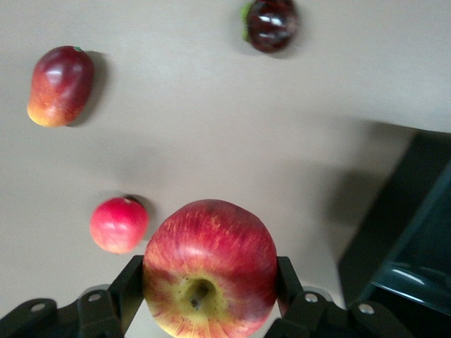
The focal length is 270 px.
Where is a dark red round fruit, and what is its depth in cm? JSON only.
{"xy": [270, 24], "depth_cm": 27.7}
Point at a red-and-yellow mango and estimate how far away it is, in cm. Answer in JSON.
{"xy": [60, 84], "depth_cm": 33.3}
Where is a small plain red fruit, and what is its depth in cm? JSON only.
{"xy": [118, 223], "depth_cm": 36.7}
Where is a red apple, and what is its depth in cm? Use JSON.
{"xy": [209, 265], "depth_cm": 12.3}
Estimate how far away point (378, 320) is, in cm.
9.5
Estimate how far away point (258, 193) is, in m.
0.386
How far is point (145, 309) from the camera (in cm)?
48.8
